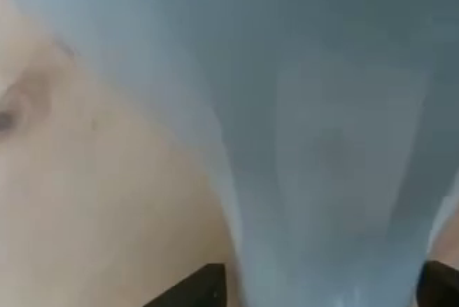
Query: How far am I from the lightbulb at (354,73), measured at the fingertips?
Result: approx 5.2 centimeters
